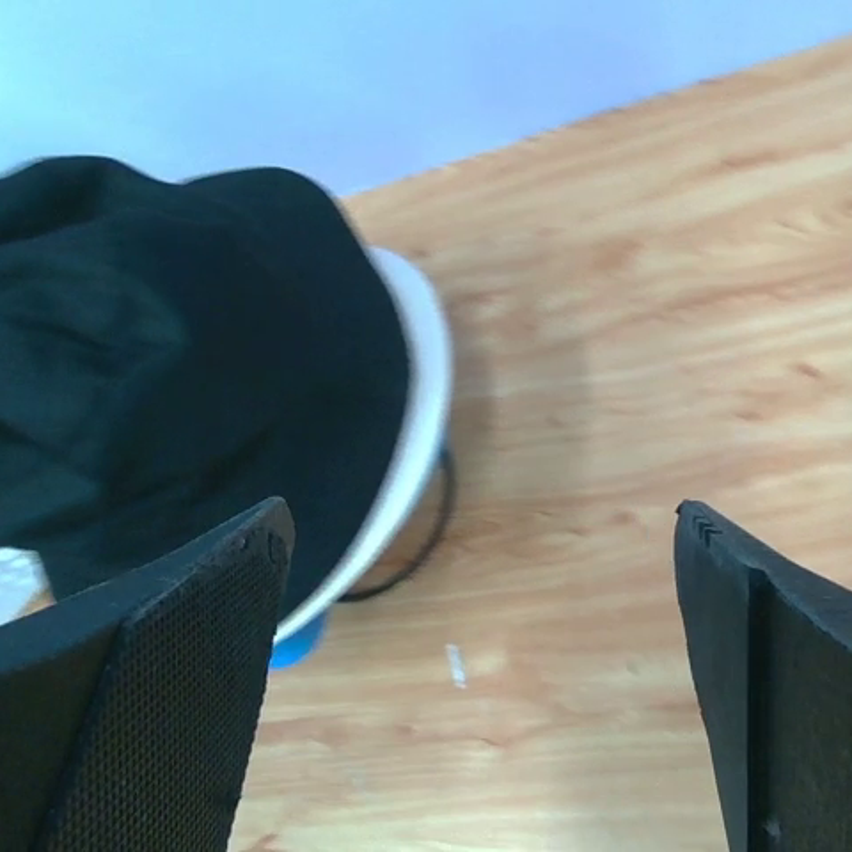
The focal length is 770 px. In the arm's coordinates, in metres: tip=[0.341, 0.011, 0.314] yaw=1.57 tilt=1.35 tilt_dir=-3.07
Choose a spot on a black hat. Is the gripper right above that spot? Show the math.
Black hat: at (132, 362)
Spot straight below the gripper: (688, 701)
Error right in the picture ≈ -0.158 m
Error up in the picture ≈ 0.094 m
Picture right, in the arm's axes = (cos(yaw), sin(yaw)) = (cos(1.57), sin(1.57)) = (0.001, 1.000)
Picture up, in the arm's axes = (-sin(yaw), cos(yaw)) = (-1.000, 0.001)
Move = error right × picture right + error up × picture up = -0.158 × (0.001, 1.000) + 0.094 × (-1.000, 0.001) = (-0.094, -0.158) m
Target = tip + move = (0.341, 0.011) + (-0.094, -0.158) = (0.247, -0.147) m
Length of the move = √((-0.094)² + (-0.158)²) = 0.184 m
Lined up (within 0.02 m)? 0.184 ≥ 0.02, so no
